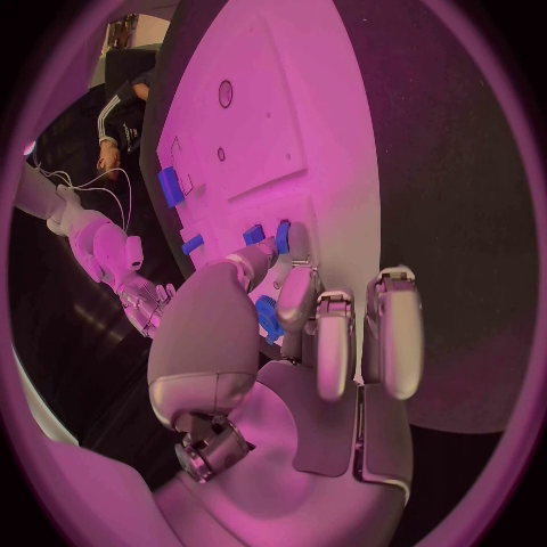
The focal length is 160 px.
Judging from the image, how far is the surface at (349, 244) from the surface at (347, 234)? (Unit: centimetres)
0.7
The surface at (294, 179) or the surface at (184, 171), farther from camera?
surface at (184, 171)
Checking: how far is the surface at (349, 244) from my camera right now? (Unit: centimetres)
10.9
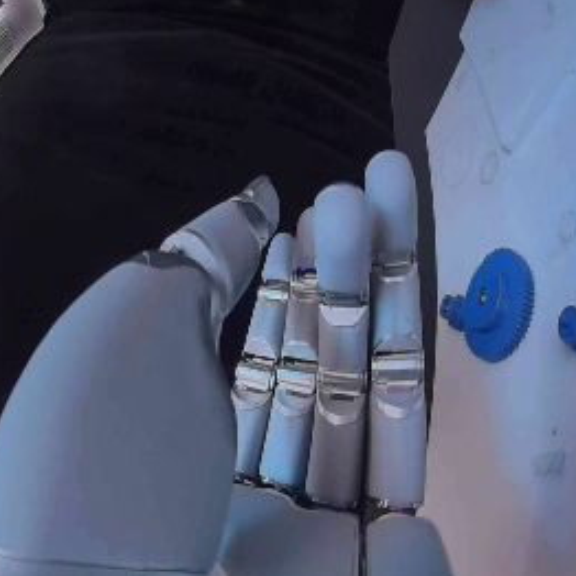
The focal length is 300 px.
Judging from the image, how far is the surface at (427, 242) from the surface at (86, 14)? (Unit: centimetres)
153.4
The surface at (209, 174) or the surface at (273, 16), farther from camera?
surface at (273, 16)
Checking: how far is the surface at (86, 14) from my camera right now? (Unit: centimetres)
95.2
